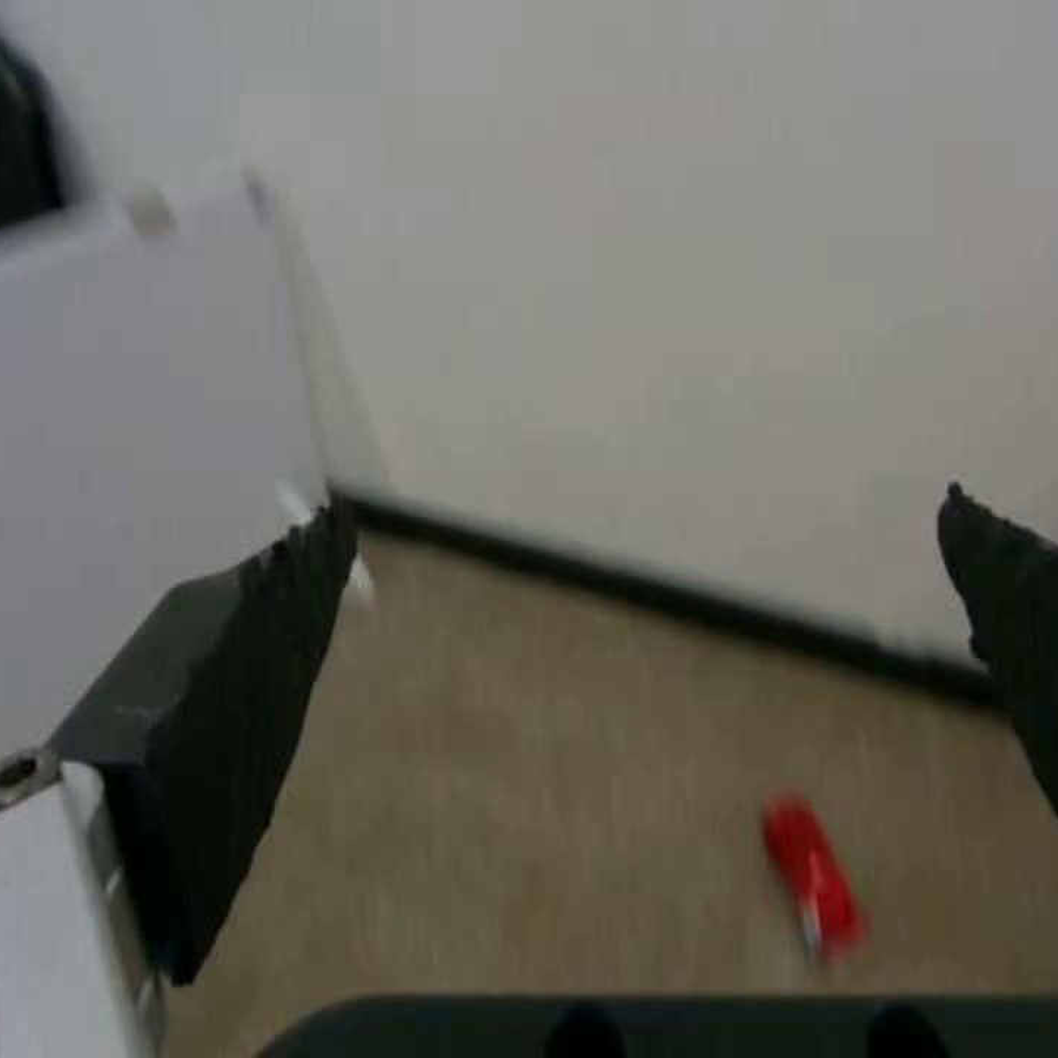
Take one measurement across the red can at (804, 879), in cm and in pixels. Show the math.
Physical size ≈ 5.5 cm
Opposite edges: (784, 889), (841, 864)
Size in pixels = √((841 − 784)² + (889 − 864)²) = 62 px
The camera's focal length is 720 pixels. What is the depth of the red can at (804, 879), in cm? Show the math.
Depth = focal length × physical size ÷ size in pixels = 720 × 5.5 ÷ 62 = 63.9 cm
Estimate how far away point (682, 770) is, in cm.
78.6
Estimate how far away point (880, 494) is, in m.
0.741
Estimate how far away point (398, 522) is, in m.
1.030
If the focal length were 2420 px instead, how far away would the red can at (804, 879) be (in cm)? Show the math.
Depth = focal length × physical size ÷ size in pixels = 2420 × 5.5 ÷ 62 = 214.7 cm
